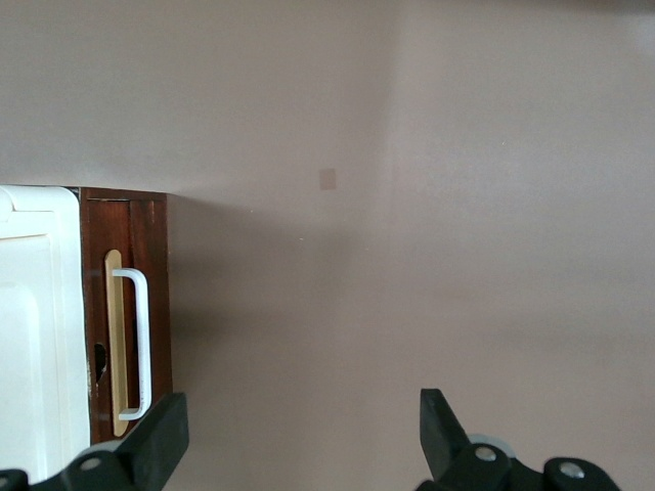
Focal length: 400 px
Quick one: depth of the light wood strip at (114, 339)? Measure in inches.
Roughly 16.6 inches from the viewpoint.

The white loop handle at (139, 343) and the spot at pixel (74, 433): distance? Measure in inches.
I'd say 3.9 inches.

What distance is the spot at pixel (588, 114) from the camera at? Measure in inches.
Somewhere near 22.3 inches.

